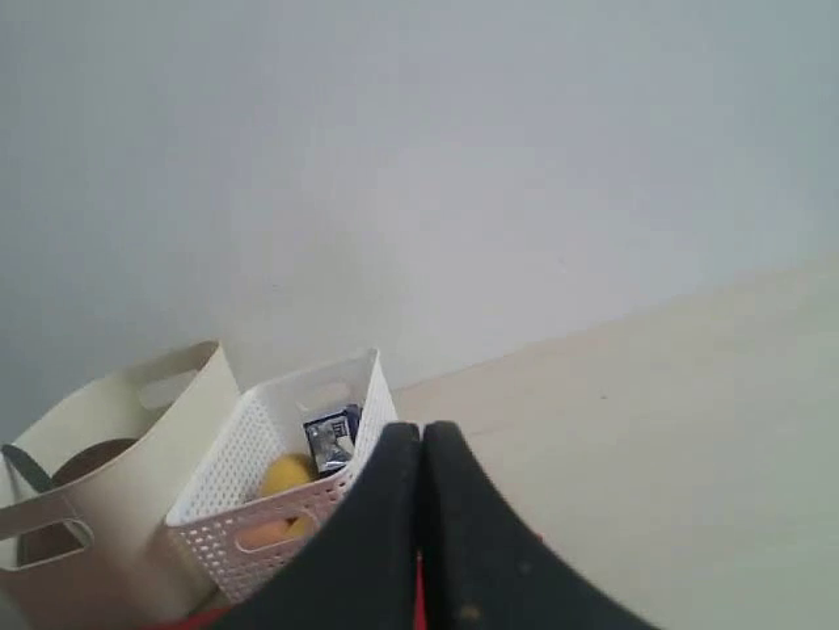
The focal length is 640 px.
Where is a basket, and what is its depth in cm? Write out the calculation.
Position in the image: (214, 499)
Opposite edges: (207, 568), (357, 356)
Size in the image = sqrt((357 - 207)^2 + (568 - 356)^2) = 260 px
Real size ≈ 23.1 cm
Depth = focal length * real size / size in the image = 640 * 23.1 / 260 = 56.9 cm
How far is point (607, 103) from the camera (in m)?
0.612
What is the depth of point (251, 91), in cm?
61.5
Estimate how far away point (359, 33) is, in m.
0.593
